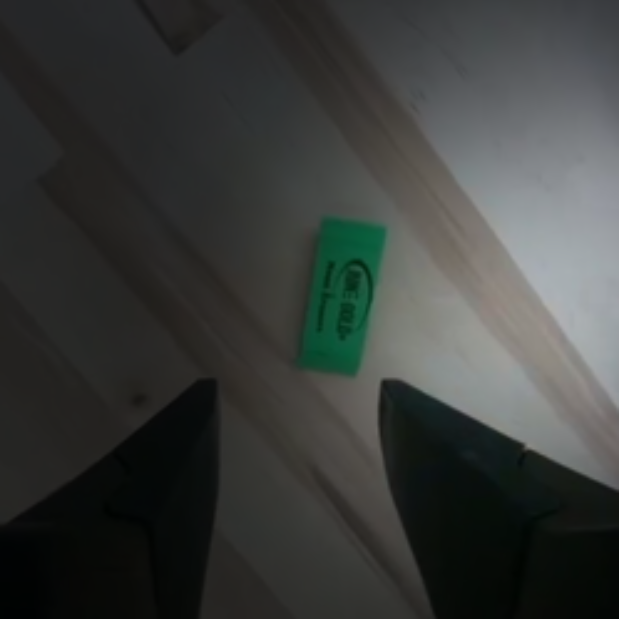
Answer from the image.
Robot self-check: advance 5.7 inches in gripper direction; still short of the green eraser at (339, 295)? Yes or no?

No

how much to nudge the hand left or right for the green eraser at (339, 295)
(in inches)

right by 0.5

